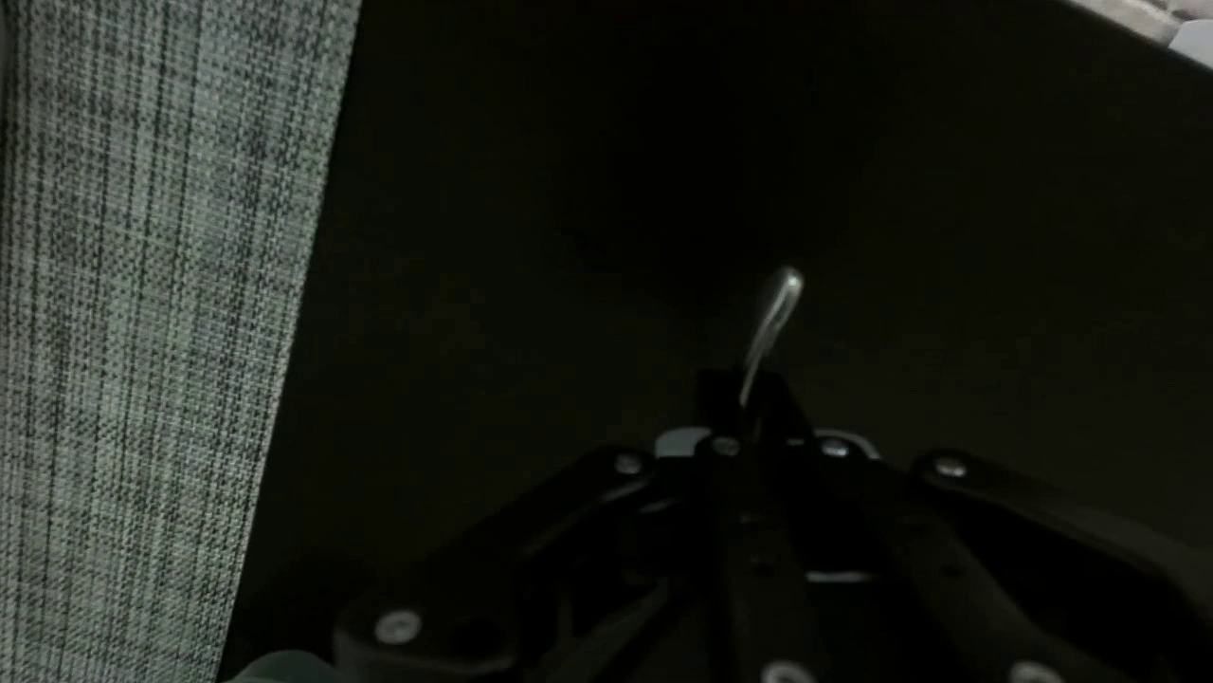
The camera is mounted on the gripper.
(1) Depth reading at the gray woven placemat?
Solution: approximately 19.3cm
